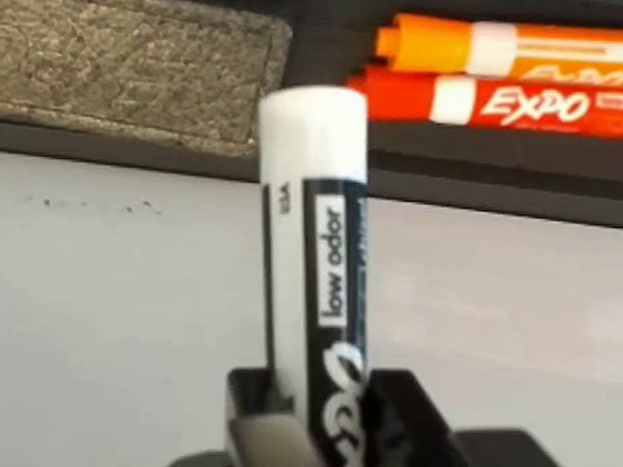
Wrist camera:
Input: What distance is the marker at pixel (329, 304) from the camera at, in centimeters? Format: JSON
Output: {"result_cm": 15.5}
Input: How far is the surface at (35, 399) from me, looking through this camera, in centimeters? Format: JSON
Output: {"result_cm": 23.8}
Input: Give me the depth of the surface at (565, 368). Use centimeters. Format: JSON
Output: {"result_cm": 29.8}
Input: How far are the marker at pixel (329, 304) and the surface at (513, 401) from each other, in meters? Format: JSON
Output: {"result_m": 0.139}
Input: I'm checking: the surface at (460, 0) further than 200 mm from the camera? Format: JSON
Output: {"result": true}
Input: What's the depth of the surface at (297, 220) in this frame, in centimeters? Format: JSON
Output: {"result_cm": 15.8}
